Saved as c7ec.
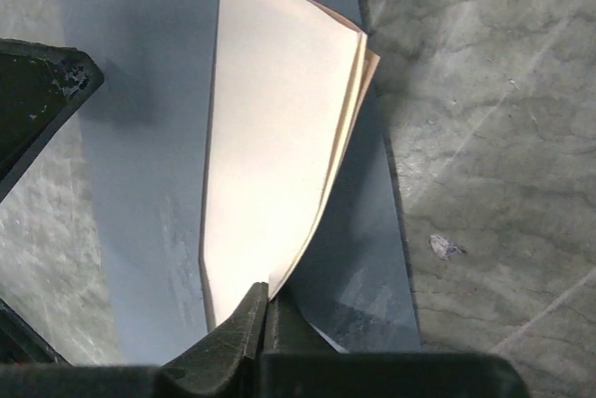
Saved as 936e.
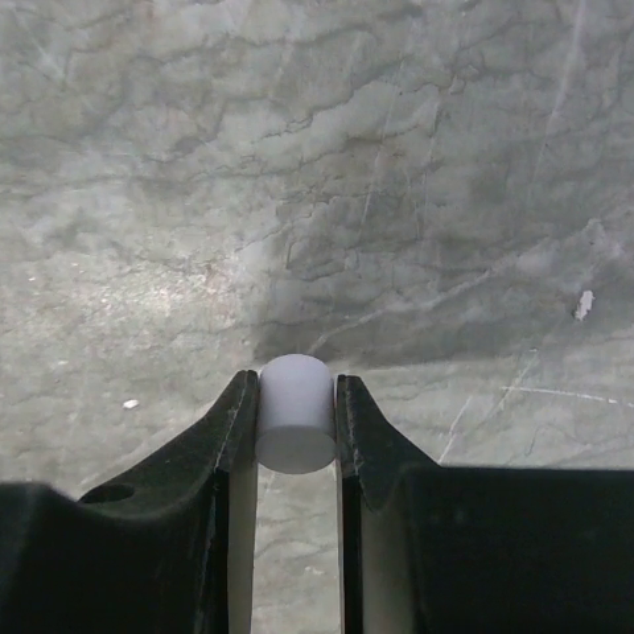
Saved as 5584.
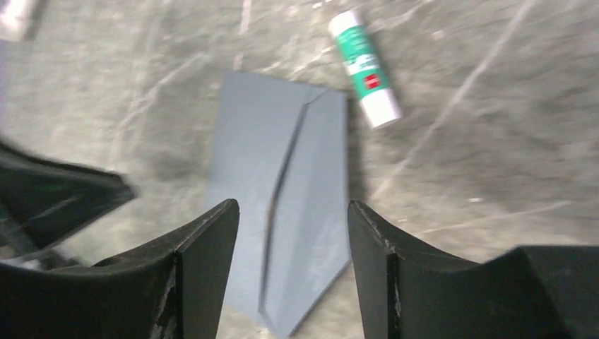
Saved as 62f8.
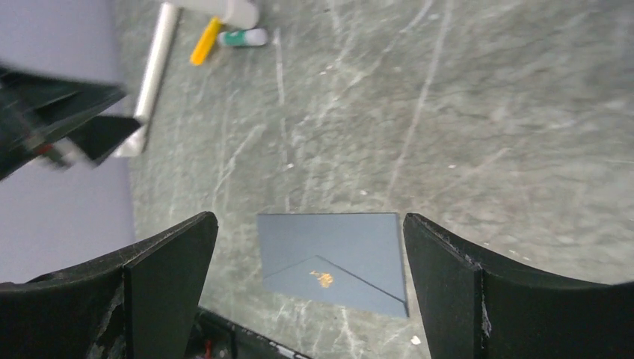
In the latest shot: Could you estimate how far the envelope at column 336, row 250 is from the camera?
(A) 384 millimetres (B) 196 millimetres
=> (A) 384 millimetres
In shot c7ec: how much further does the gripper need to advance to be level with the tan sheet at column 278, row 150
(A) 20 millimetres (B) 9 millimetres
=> (A) 20 millimetres
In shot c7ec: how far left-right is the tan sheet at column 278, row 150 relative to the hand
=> right by 2 millimetres
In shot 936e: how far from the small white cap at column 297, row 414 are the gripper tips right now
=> 20 millimetres
